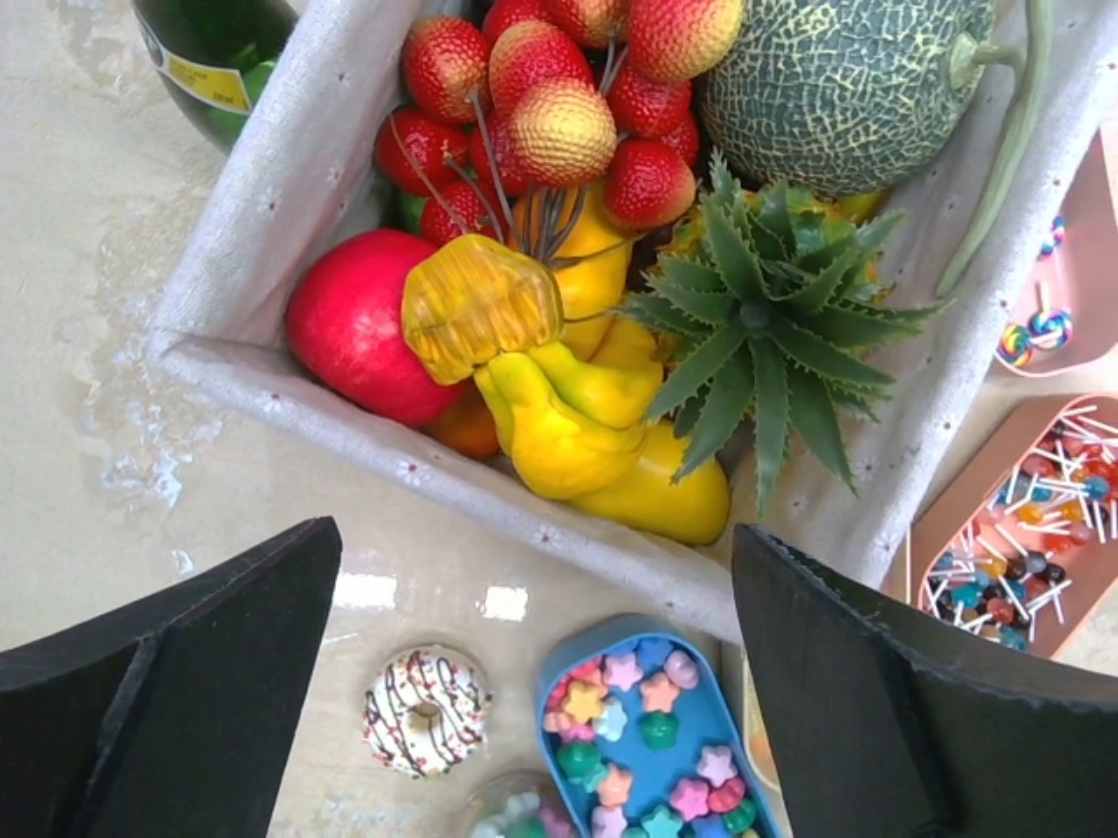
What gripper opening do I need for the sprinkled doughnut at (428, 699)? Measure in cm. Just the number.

6.5

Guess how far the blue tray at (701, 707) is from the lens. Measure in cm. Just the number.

40.4

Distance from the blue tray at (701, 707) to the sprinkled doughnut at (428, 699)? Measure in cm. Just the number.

16.1

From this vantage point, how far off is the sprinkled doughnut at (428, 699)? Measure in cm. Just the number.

36.5

